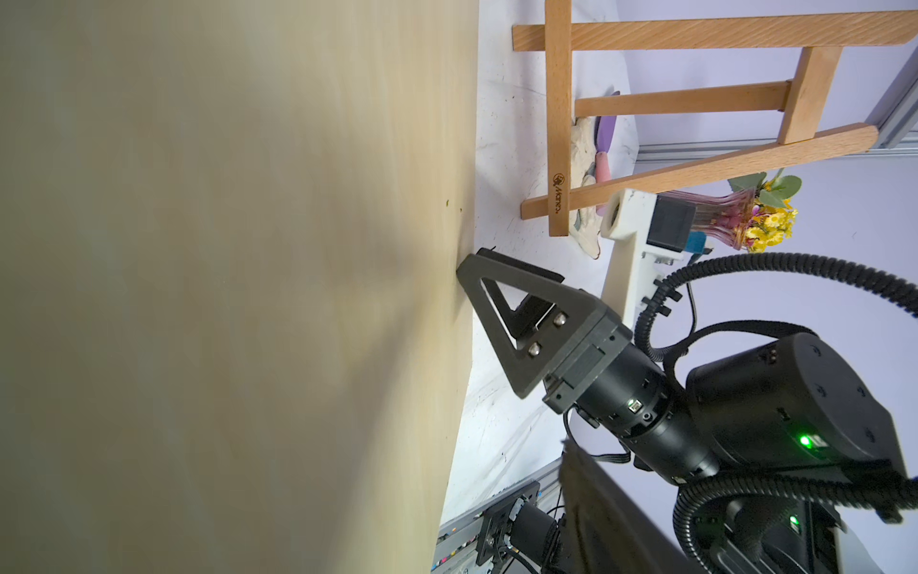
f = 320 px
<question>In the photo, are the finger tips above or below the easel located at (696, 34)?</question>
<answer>below</answer>
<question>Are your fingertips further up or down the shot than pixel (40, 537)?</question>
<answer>up</answer>
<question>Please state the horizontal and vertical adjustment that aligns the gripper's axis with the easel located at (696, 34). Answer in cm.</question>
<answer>right by 20.3 centimetres, up by 14.0 centimetres</answer>
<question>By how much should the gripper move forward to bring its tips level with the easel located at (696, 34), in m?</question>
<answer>0.262 metres</answer>
